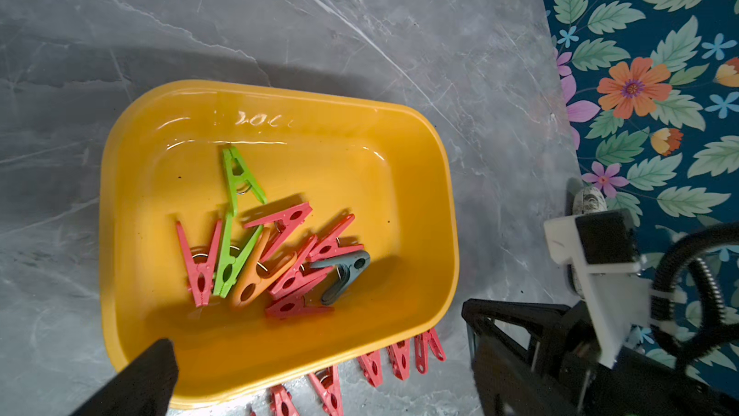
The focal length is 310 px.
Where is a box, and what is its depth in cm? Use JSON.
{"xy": [286, 95], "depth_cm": 19.9}
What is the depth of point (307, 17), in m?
0.296
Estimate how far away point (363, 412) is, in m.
0.268
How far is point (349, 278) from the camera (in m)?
0.262
